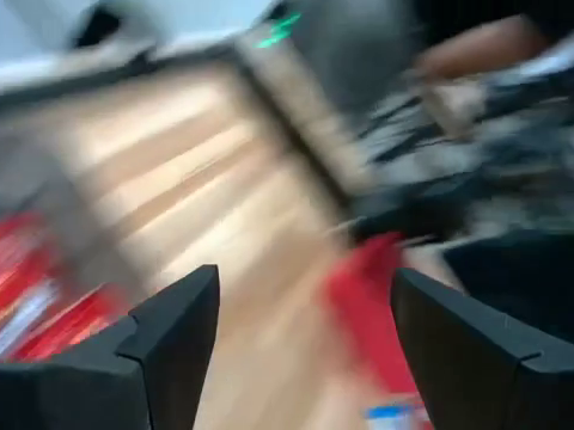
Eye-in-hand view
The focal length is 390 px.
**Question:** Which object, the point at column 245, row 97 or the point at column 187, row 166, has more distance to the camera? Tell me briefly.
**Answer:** It's the point at column 245, row 97.

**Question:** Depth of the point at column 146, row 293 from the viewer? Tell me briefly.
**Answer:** Maybe 33.5cm.

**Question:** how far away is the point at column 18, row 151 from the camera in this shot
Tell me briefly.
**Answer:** Estimated at 31.0cm.

